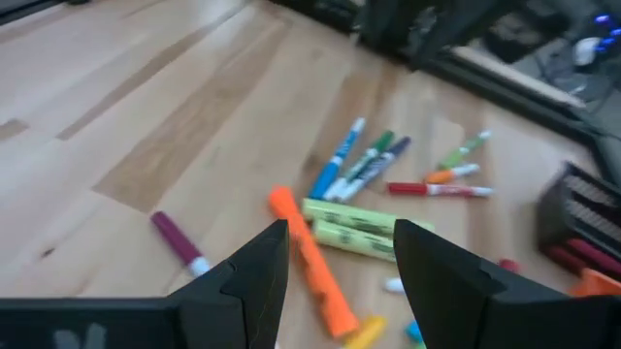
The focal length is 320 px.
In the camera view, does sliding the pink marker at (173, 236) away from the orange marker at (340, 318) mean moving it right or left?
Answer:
left
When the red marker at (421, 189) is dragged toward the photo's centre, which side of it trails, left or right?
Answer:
right
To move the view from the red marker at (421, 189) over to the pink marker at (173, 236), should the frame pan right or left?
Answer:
left
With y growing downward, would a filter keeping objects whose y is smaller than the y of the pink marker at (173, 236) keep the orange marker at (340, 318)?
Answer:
no
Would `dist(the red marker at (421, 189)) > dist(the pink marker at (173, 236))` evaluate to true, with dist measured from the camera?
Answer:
yes
